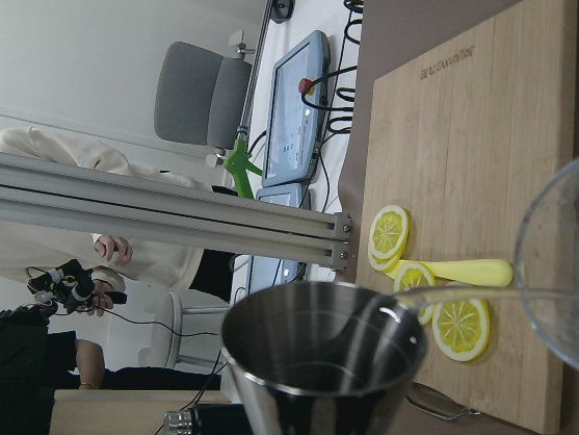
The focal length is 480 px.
> What margin of depth does the spot at column 71, row 40 have over the spot at column 54, row 284?
About 124.1 cm.
> Give me the depth of the spot at column 153, row 101.
About 248.3 cm.
> closer to camera: the spot at column 49, row 209 or the spot at column 248, row 229?
The spot at column 49, row 209.
> Depth of the spot at column 343, row 230 from the viewer?
About 58.8 cm.
> Could you estimate how far the spot at column 301, row 254 is from the camera?
About 57.1 cm.
